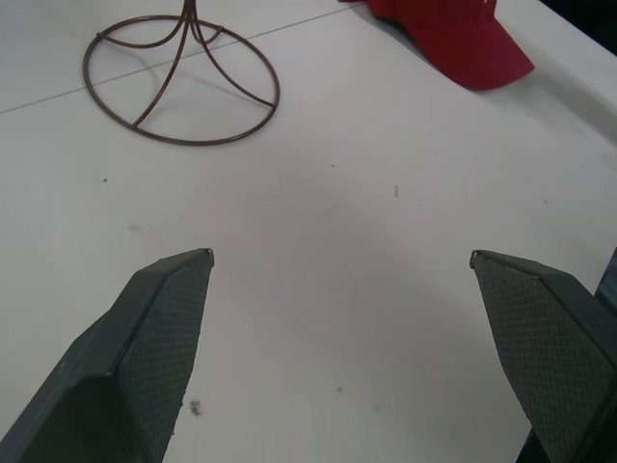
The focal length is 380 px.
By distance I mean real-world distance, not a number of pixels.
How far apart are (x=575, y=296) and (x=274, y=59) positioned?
13.96 inches

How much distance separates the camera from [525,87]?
18.37 inches

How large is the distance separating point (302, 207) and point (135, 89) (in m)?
0.17

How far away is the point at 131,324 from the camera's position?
0.205 ft

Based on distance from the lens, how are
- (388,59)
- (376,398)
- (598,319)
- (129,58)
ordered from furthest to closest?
(388,59)
(129,58)
(376,398)
(598,319)

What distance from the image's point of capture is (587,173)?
1.343ft

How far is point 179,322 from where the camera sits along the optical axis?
78 mm

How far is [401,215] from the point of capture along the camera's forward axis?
303 mm

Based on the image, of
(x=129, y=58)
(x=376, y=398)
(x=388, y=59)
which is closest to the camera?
(x=376, y=398)

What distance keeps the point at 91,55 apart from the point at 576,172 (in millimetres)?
484

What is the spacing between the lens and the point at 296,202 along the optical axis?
0.931ft

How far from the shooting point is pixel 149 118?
29.1 centimetres

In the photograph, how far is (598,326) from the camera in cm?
6.3

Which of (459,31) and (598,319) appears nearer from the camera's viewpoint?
(598,319)

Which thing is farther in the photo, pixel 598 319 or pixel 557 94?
pixel 557 94

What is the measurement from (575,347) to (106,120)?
31.0cm

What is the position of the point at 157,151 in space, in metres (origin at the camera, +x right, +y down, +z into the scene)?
(-0.112, -0.060, 0.277)

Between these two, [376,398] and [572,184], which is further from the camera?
[572,184]

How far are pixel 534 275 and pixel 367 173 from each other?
0.820ft

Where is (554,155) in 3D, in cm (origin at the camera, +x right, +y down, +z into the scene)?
(26.6, -8.5, 41.0)

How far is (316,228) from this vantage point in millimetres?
276

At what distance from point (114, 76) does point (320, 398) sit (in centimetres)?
28.9

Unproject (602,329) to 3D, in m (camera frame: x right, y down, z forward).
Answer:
(0.049, 0.016, 0.063)
